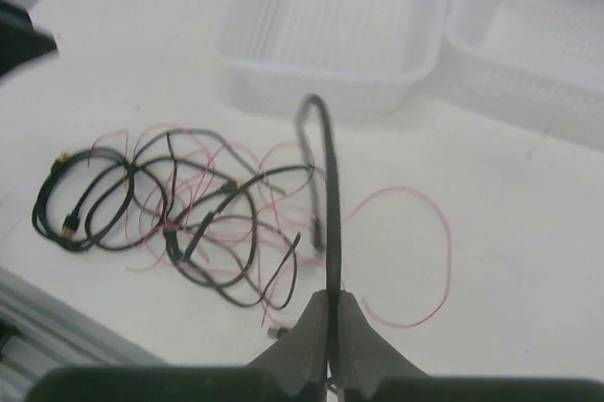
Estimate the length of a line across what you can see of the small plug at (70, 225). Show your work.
True span: about 3.2 cm
Endpoints: (65, 238), (75, 215)
Span in the image = sqrt((75 - 65)^2 + (238 - 215)^2) = 25 px
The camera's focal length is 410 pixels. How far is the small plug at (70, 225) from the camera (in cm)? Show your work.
Depth = focal length * true span / span in the image = 410 * 3.2 / 25 = 52.5 cm
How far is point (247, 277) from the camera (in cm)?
47.5
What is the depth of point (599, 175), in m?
0.48
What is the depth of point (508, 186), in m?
0.49
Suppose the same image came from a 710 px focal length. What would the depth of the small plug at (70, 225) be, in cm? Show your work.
Depth = focal length * true span / span in the image = 710 * 3.2 / 25 = 90.9 cm
